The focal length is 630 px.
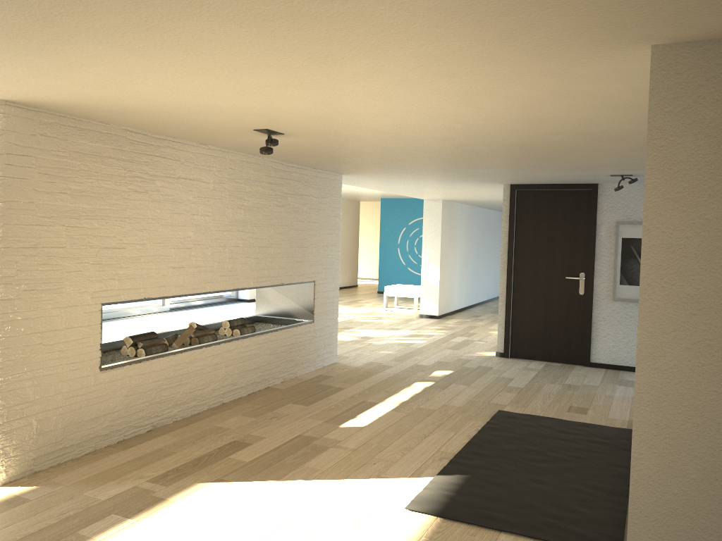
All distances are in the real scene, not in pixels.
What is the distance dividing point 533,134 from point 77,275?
9.03 ft

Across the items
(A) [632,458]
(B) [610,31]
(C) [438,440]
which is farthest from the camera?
(C) [438,440]

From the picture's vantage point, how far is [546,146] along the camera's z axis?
4.09 m

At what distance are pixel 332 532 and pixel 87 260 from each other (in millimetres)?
2065

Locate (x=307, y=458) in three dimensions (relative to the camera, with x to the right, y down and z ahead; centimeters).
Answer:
(-32, 116, 372)

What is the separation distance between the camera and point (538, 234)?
6.89 m

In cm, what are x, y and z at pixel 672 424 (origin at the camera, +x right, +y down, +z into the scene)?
(97, 50, 195)

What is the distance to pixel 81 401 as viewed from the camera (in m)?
3.62

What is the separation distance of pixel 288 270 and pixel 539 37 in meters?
3.95

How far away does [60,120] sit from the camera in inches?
134

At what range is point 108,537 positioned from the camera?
2.70 m

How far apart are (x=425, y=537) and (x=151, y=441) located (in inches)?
78.0

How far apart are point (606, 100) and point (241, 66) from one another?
1564mm

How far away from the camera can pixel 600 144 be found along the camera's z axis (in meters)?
3.93

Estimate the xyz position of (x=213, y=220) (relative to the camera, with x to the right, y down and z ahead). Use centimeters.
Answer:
(-109, -31, 463)

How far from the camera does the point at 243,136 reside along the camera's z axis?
405 cm

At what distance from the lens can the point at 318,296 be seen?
6110mm

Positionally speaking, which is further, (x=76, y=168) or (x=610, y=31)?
(x=76, y=168)

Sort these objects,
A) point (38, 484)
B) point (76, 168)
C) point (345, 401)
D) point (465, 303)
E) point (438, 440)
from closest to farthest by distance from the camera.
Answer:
point (38, 484) → point (76, 168) → point (438, 440) → point (345, 401) → point (465, 303)

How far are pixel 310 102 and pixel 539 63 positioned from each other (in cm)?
115

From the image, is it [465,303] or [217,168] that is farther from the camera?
[465,303]

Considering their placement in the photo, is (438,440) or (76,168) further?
(438,440)

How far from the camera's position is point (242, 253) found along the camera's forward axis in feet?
16.3
